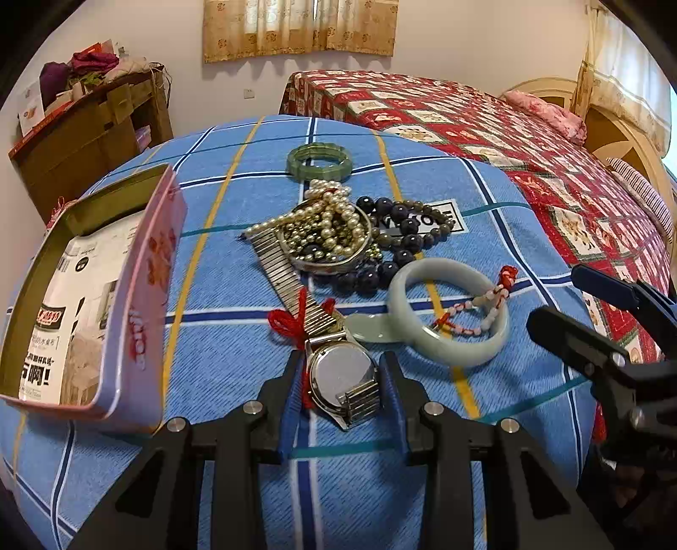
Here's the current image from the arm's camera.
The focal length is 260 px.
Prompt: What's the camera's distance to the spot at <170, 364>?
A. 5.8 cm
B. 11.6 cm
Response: B.

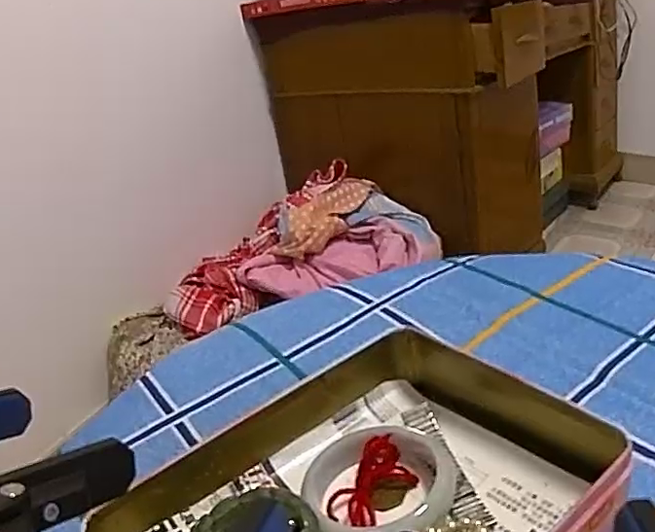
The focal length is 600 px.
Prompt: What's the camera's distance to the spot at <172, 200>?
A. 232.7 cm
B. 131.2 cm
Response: B.

